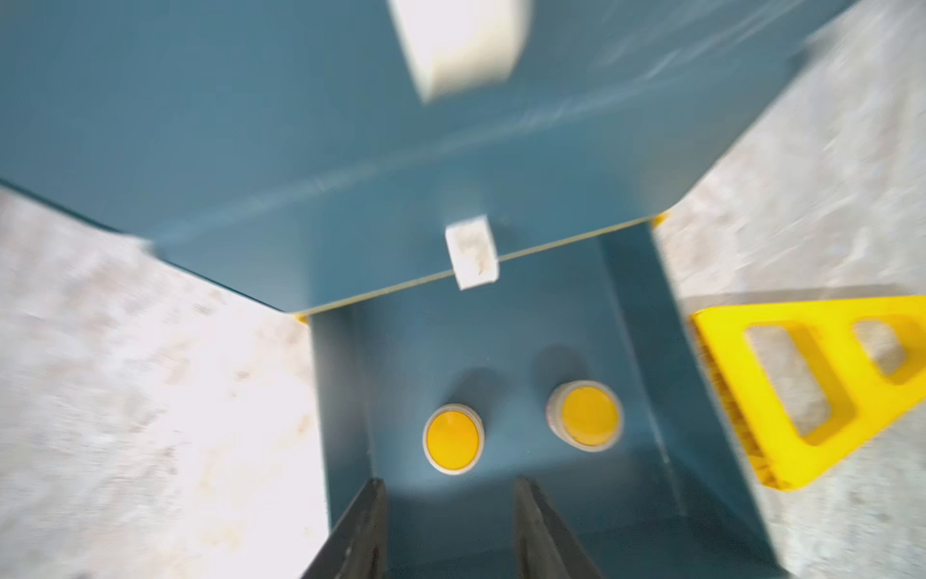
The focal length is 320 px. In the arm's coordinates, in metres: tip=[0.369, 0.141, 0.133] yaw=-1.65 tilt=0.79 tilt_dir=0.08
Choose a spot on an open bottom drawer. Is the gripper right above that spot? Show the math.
Open bottom drawer: pixel (637, 322)
Going straight down, the gripper lands at: (475, 458)
Error right in the image ≈ 0.097 m
Error up in the image ≈ 0.072 m
Image right, in the arm's axes = (cos(yaw), sin(yaw)) = (cos(-1.65), sin(-1.65)) = (-0.079, -0.997)
Image up, in the arm's axes = (-sin(yaw), cos(yaw)) = (0.997, -0.079)
Move = error right × image right + error up × image up = 0.097 × (-0.079, -0.997) + 0.072 × (0.997, -0.079) = (0.064, -0.102) m
New position = tip + move = (0.369, 0.141) + (0.064, -0.102) = (0.433, 0.039) m
Length of the move = √(0.064² + (-0.102)²) = 0.120 m
Lined up (within 0.02 m)? 0.120 ≥ 0.02, so no
